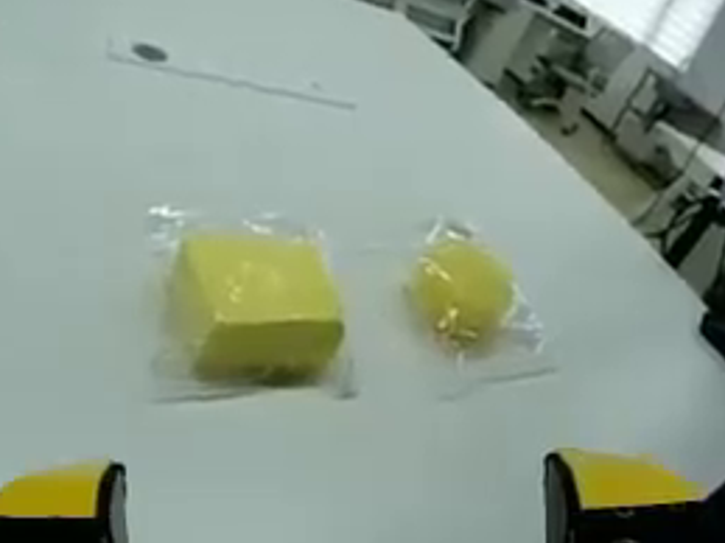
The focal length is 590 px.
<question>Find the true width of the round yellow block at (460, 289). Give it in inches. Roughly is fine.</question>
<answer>3 in</answer>
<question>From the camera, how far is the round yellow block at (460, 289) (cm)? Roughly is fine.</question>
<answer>42 cm</answer>
